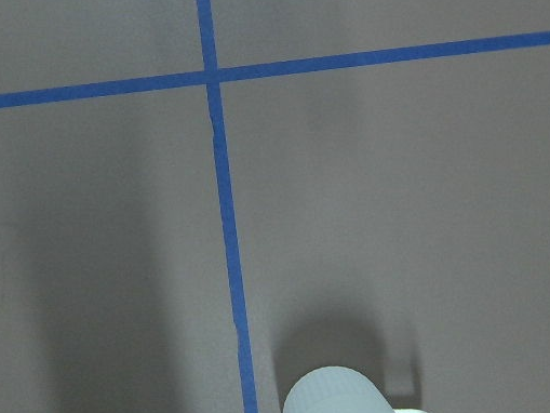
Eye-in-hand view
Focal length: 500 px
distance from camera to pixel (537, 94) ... 37.9 centimeters
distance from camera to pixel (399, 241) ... 37.7 centimeters
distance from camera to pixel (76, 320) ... 36.5 centimeters
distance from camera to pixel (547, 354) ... 38.8 centimeters
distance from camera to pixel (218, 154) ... 36.7 centimeters
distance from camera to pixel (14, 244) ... 36.0 centimeters
